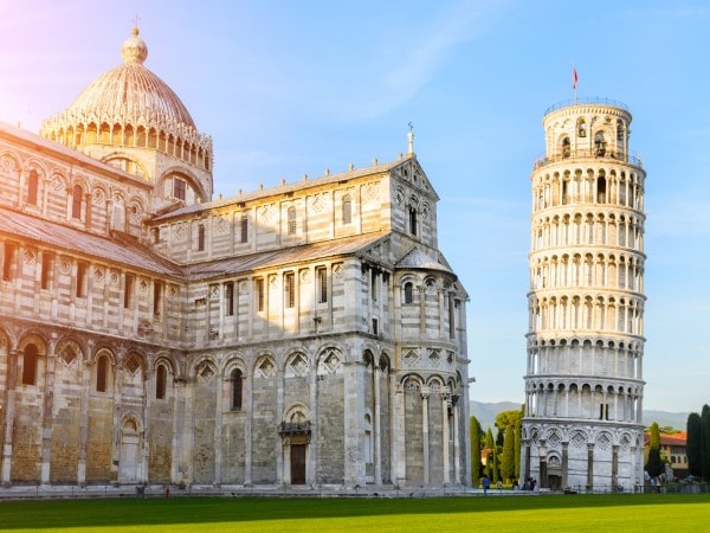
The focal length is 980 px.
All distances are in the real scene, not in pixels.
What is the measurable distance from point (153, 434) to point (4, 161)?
15518 mm

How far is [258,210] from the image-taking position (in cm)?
5286

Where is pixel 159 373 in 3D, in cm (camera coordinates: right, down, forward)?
(-981, 536, 4900)

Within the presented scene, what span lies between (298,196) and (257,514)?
27.9m

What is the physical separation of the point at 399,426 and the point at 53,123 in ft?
96.1

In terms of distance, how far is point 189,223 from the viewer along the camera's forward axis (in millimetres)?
55123

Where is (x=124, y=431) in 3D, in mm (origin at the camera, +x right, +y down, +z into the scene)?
(-10897, 7816, 46304)

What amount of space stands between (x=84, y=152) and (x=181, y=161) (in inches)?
236

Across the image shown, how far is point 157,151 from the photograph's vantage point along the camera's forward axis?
5946 centimetres

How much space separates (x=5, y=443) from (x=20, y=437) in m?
1.02

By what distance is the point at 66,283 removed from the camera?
43.9 m

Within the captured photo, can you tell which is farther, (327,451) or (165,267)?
(165,267)

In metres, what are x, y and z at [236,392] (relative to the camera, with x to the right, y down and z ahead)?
(-5.89, 6.24, 48.45)

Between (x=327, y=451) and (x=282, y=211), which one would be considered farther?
(x=282, y=211)

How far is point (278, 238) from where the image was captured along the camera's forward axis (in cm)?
5167

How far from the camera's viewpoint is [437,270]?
48.1 m

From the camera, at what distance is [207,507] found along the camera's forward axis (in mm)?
30171

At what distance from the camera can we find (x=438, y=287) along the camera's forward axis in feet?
158

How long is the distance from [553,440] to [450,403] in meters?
34.7

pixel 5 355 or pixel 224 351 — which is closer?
pixel 5 355

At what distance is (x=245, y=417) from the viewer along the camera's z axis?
155 ft
